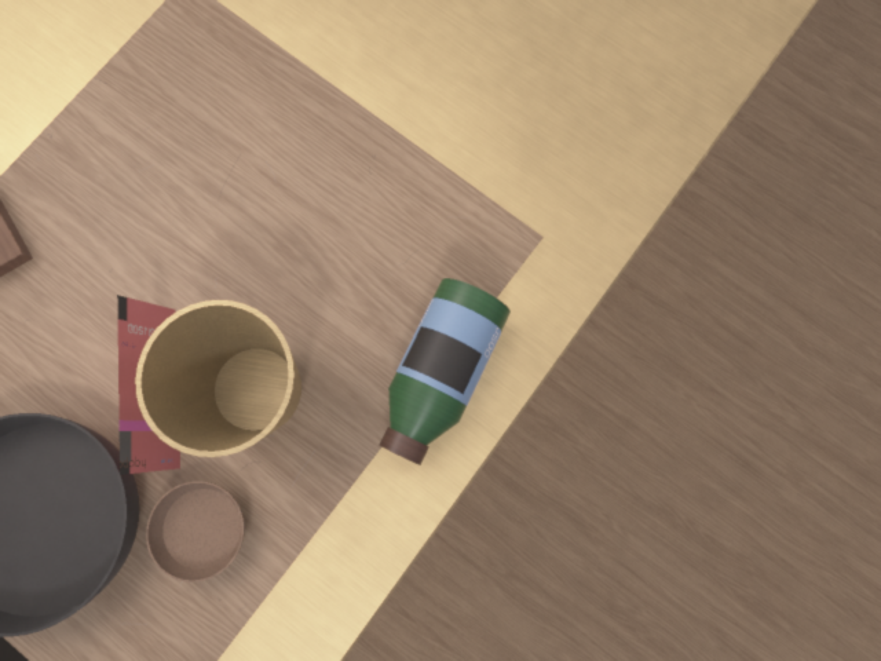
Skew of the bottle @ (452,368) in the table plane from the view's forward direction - 24°
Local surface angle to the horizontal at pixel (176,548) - 1°
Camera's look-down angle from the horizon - 80°
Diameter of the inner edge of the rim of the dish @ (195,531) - 6.0 cm
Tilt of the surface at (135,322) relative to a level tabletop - 74°
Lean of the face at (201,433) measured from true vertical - 9°
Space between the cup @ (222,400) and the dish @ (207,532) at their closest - 3.2 cm
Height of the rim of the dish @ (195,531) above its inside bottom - 1.2 cm
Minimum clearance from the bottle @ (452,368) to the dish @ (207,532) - 9.9 cm
